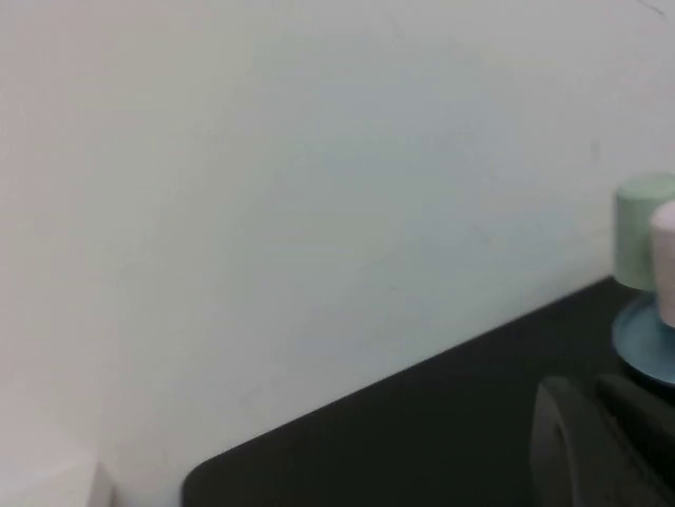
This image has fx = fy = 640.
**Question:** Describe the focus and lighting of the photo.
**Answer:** The photo is soft and slightly blurry, with dim, muted lighting.

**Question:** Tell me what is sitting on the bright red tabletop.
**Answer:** The tabletop is black, not red, and there are cups and a blue dish at its right side.

**Question:** Straight-line distance, the point at (640, 343) to the surface at (502, 142)? (Unit: millimeters) Leave out the unit.
**Answer:** 243

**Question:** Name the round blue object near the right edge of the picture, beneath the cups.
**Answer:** A blue plate or saucer

